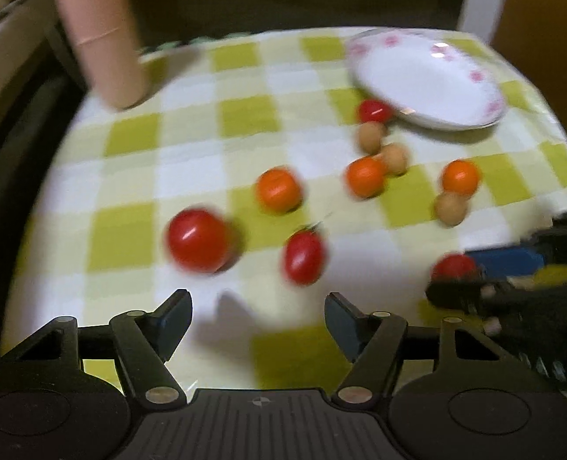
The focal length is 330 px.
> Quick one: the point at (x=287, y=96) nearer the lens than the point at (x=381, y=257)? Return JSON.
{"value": false}
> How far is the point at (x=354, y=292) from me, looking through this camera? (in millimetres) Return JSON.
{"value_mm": 208}
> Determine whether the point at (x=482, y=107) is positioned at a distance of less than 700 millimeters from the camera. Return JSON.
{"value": true}
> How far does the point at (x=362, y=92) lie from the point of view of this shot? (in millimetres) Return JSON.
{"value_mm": 318}
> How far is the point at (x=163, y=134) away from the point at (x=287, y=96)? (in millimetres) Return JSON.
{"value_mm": 129}
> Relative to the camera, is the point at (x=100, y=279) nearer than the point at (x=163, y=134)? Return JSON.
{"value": true}
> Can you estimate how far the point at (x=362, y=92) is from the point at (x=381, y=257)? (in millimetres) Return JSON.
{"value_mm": 191}
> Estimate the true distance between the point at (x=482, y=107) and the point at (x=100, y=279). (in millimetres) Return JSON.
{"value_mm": 395}
